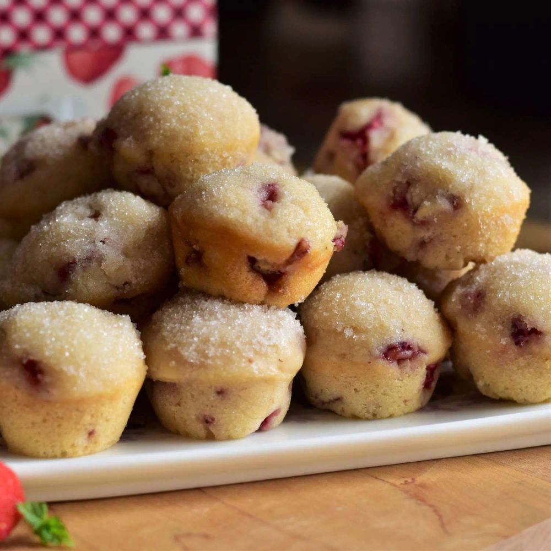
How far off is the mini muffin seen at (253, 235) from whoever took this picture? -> Roughly 371 mm.
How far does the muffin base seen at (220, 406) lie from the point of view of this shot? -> That's 372 mm.
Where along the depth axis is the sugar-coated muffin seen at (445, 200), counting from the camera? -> Around 399 mm.
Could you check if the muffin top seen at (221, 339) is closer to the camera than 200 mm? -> nope
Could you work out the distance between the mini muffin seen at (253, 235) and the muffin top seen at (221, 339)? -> They're about 30 mm apart.
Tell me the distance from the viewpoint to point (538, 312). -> 387 mm.
